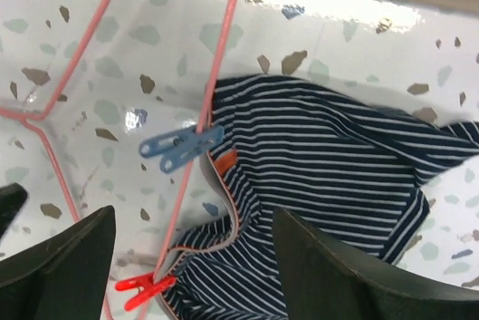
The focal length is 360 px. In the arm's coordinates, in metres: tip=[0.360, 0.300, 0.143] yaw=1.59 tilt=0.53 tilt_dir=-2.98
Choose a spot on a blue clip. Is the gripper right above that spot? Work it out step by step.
Blue clip: pixel (180, 145)
Where the gripper would land: (205, 157)
Offset right in the picture ≈ -0.014 m
Offset up in the picture ≈ 0.010 m
Picture right, in the arm's axes = (cos(yaw), sin(yaw)) = (cos(1.59), sin(1.59)) = (-0.019, 1.000)
Picture up, in the arm's axes = (-sin(yaw), cos(yaw)) = (-1.000, -0.019)
Move = offset right × picture right + offset up × picture up = -0.014 × (-0.019, 1.000) + 0.010 × (-1.000, -0.019) = (-0.010, -0.014) m
Goal = tip + move = (0.360, 0.300) + (-0.010, -0.014) = (0.350, 0.286) m
Distance to move = √((-0.010)² + (-0.014)²) = 0.017 m
Lined up (within 0.02 m)? 0.017 < 0.02, so yes
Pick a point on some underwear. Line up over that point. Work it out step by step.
Underwear: pixel (307, 150)
Where the gripper would land: (205, 157)
Offset right in the picture ≈ 0.073 m
Offset up in the picture ≈ -0.004 m
Picture right, in the arm's axes = (cos(yaw), sin(yaw)) = (cos(1.59), sin(1.59)) = (-0.019, 1.000)
Picture up, in the arm's axes = (-sin(yaw), cos(yaw)) = (-1.000, -0.019)
Move = offset right × picture right + offset up × picture up = 0.073 × (-0.019, 1.000) + (-0.004) × (-1.000, -0.019) = (0.003, 0.073) m
Goal = tip + move = (0.360, 0.300) + (0.003, 0.073) = (0.363, 0.373) m
Distance to move = √(0.003² + 0.073²) = 0.073 m
Lined up to begin with (within 0.02 m)? 0.073 ≥ 0.02, so no
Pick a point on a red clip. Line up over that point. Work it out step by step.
Red clip: pixel (144, 281)
Where the gripper would land: (205, 157)
Offset right in the picture ≈ -0.052 m
Offset up in the picture ≈ -0.121 m
Picture right, in the arm's axes = (cos(yaw), sin(yaw)) = (cos(1.59), sin(1.59)) = (-0.019, 1.000)
Picture up, in the arm's axes = (-sin(yaw), cos(yaw)) = (-1.000, -0.019)
Move = offset right × picture right + offset up × picture up = -0.052 × (-0.019, 1.000) + (-0.121) × (-1.000, -0.019) = (0.122, -0.050) m
Goal = tip + move = (0.360, 0.300) + (0.122, -0.050) = (0.482, 0.250) m
Distance to move = √(0.122² + (-0.050)²) = 0.132 m
Lined up to begin with (within 0.02 m)? 0.132 ≥ 0.02, so no
